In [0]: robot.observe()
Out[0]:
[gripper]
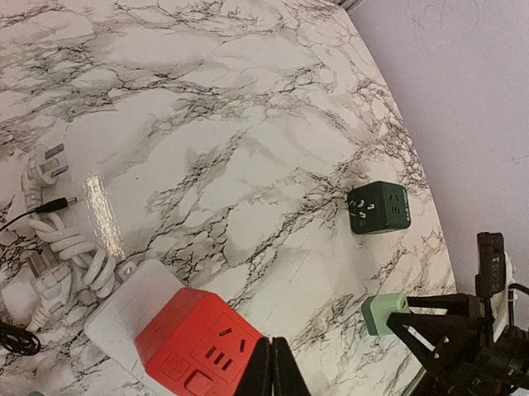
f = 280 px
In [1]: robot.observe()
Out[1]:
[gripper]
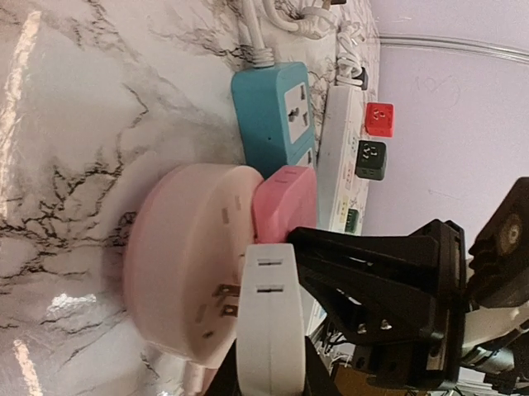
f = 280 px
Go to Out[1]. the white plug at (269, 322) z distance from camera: 2.7 inches.
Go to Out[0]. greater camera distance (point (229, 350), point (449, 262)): Point (449, 262).
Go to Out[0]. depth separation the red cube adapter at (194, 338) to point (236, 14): 7.5 inches.
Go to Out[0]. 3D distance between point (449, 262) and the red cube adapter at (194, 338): 21.0 inches.
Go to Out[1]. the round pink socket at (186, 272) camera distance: 3.6 inches.
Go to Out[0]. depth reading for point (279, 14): 14.6 inches.
